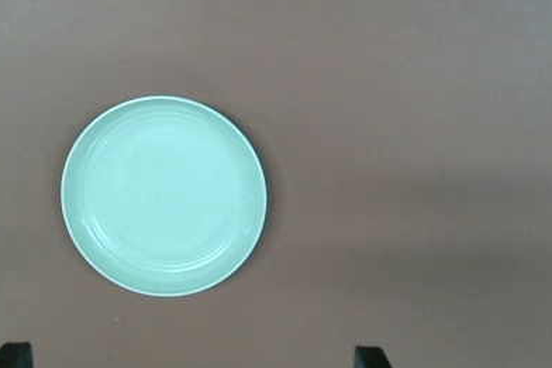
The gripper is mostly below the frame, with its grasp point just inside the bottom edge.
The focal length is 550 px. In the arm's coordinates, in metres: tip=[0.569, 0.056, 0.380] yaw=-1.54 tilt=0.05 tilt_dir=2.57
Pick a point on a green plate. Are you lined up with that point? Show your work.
Green plate: at (164, 196)
Going straight down, the gripper lands at: (230, 161)
Offset right in the picture ≈ -0.067 m
Offset up in the picture ≈ -0.037 m
Picture right, in the arm's axes = (cos(yaw), sin(yaw)) = (cos(-1.54), sin(-1.54)) = (0.031, -1.000)
Picture up, in the arm's axes = (-sin(yaw), cos(yaw)) = (1.000, 0.031)
Move = offset right × picture right + offset up × picture up = -0.067 × (0.031, -1.000) + (-0.037) × (1.000, 0.031) = (-0.039, 0.066) m
New position = tip + move = (0.569, 0.056) + (-0.039, 0.066) = (0.530, 0.122) m
Distance to move = √((-0.039)² + 0.066²) = 0.077 m
Lined up (within 0.02 m)? 0.077 ≥ 0.02, so no
